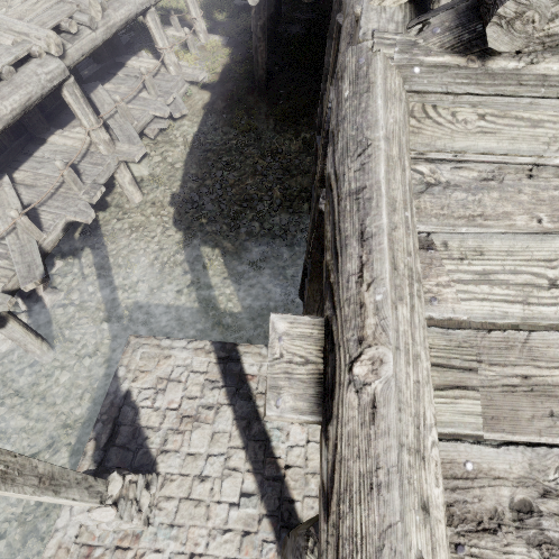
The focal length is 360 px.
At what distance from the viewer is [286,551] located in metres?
3.04

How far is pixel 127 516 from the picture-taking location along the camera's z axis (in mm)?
5110

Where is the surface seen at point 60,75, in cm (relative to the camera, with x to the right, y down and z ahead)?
(-453, -425, 779)

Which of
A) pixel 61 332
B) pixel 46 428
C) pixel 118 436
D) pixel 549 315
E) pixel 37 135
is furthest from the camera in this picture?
pixel 37 135

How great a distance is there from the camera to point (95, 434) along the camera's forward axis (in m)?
6.34

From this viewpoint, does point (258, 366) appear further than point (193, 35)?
No

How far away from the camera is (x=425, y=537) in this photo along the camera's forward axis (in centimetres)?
102

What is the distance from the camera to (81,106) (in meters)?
8.47

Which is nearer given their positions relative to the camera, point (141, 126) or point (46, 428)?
point (46, 428)

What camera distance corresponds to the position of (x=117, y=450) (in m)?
6.28

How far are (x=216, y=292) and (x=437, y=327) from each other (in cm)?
816

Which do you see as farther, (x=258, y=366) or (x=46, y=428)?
(x=46, y=428)

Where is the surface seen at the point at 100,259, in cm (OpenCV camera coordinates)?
(-478, -54, 1005)

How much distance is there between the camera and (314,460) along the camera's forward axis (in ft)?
19.8

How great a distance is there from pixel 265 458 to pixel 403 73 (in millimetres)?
5986

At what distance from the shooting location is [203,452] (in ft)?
20.3

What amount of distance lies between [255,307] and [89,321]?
409 centimetres

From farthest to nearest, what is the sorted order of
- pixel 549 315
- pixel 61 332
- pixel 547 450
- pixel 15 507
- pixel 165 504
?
pixel 61 332 → pixel 15 507 → pixel 165 504 → pixel 549 315 → pixel 547 450

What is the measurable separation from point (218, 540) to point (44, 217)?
7.36m

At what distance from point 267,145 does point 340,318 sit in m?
11.0

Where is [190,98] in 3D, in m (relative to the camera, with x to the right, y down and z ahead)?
(-2.94, -6.10, 12.24)

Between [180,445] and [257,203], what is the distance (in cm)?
659

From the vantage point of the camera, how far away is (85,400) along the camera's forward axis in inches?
325
